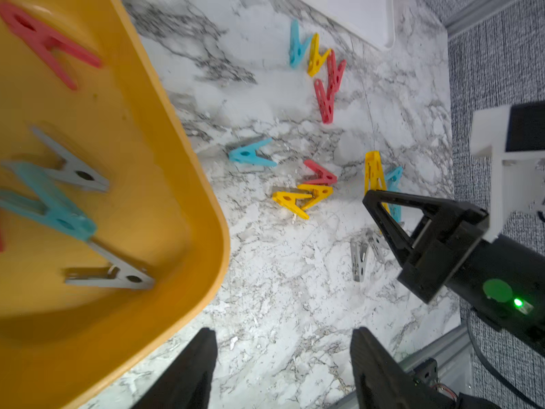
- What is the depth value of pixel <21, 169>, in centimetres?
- 15.0 cm
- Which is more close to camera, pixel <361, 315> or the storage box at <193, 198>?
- The storage box at <193, 198>
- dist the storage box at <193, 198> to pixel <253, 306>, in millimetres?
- 133 mm
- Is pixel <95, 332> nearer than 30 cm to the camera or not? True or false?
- True
